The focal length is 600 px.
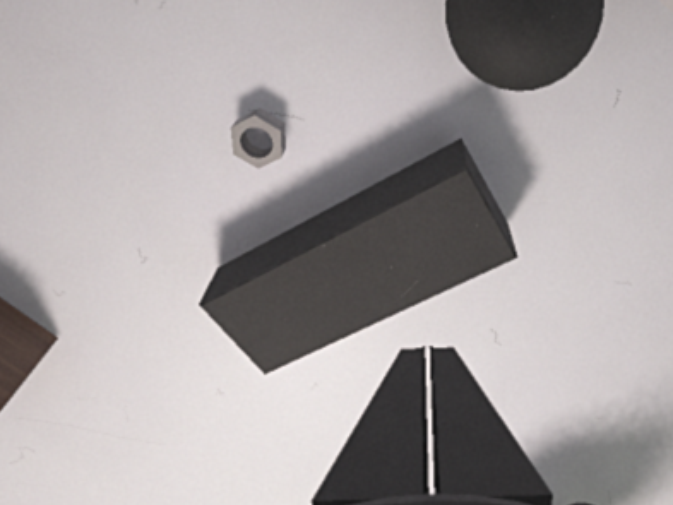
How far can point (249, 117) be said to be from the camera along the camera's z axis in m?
0.199

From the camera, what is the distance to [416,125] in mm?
201

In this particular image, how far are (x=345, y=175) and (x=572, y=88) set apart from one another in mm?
83

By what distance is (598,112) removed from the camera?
19.1 centimetres

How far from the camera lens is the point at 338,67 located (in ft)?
0.638

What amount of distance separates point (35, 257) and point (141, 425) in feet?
0.306

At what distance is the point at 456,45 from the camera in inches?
6.23

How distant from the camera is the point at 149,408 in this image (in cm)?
28.4

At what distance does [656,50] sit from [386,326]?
142mm

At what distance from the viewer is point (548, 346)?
24.4 centimetres

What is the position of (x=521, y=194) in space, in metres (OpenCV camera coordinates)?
(0.067, -0.021, 0.209)

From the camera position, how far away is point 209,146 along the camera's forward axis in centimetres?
21.4

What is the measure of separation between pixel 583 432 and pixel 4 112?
26.6 centimetres

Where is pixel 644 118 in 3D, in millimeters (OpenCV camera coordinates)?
(104, -45, 190)
